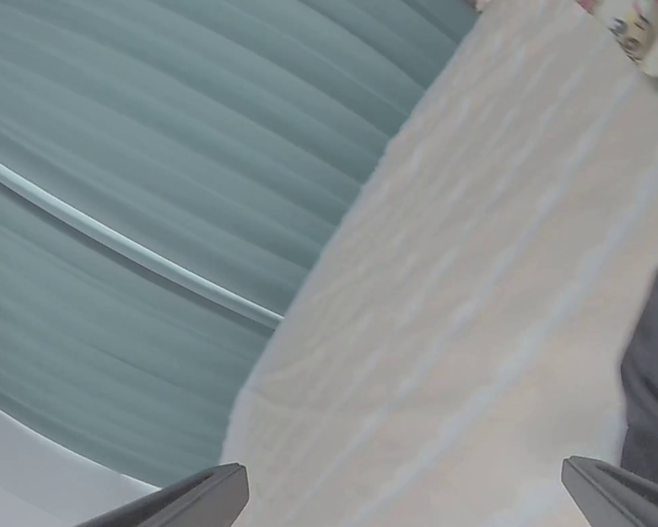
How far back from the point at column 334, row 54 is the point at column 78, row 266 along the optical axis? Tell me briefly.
26.6 cm behind.
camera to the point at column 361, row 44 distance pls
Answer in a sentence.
I'd say 110.8 cm.
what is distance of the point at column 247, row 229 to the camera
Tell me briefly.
About 135.3 cm.
